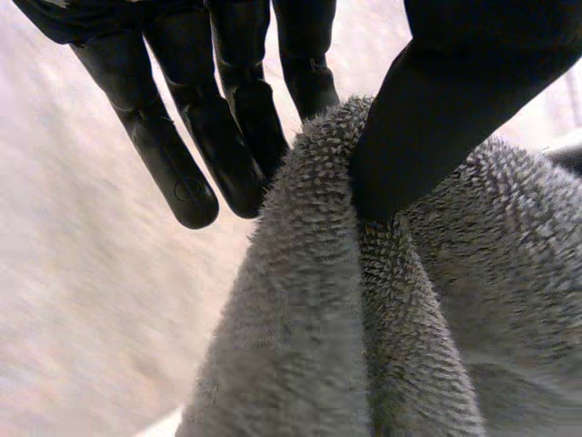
The 3D distance between pixel (69, 126) and pixel (30, 424) comes to 0.462 m.
By my estimate, pixel (180, 381) is 0.650 m from the camera.
Pixel (120, 142) and pixel (30, 424) differ in depth, and the closer of them is pixel (30, 424).
In camera coordinates, pixel (32, 38) has a depth of 0.571 m.
The Euclidean distance from pixel (115, 237) to pixel (180, 381) measures 0.287 m.
Pixel (115, 237) is at a depth of 0.613 m.
From where the picture was taken, pixel (58, 276) is about 0.559 m away.
The camera sees pixel (69, 126) at a depth of 0.589 m.
